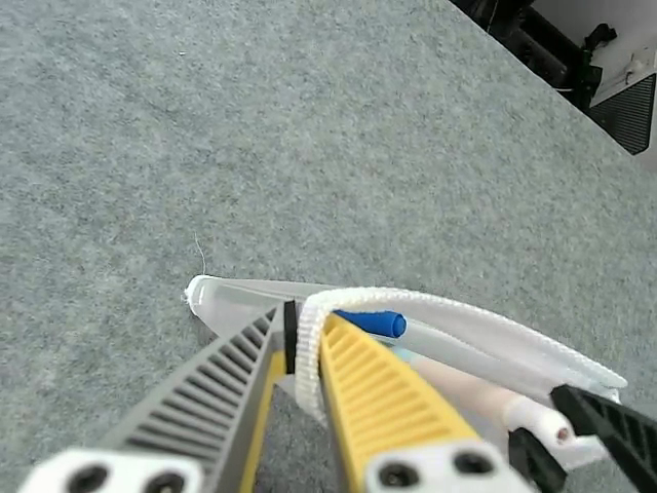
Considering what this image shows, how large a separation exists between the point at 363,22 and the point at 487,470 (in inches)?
17.04

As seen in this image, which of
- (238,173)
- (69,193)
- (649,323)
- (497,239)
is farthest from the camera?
(649,323)

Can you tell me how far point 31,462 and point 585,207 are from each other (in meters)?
0.508

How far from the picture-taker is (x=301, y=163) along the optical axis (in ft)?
1.182

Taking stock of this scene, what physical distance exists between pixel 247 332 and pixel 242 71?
29.2cm

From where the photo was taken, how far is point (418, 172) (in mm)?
406

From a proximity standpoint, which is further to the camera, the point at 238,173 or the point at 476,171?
the point at 476,171

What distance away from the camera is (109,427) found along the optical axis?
25.8cm

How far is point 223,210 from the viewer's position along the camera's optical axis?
324mm

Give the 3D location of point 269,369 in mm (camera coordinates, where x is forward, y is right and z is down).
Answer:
(114, -12, 32)

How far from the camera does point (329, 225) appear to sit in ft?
1.160

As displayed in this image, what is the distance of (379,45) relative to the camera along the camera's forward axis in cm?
43.5

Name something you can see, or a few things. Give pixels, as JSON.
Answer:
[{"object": "pouch", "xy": [238, 304]}]

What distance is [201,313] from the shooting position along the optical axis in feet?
0.914

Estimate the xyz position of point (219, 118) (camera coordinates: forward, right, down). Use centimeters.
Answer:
(34.4, -7.3, -8.9)

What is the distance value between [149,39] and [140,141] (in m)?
0.083

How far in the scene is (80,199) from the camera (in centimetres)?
28.9

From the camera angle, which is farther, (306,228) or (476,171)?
(476,171)
